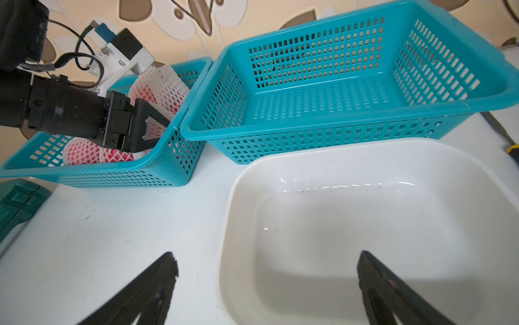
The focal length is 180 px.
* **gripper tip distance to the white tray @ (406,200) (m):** 0.207
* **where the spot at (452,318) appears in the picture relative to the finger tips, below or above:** below
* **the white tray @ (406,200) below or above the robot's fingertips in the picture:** above
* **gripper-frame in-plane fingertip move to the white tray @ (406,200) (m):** 0.168 to the right, 0.048 down
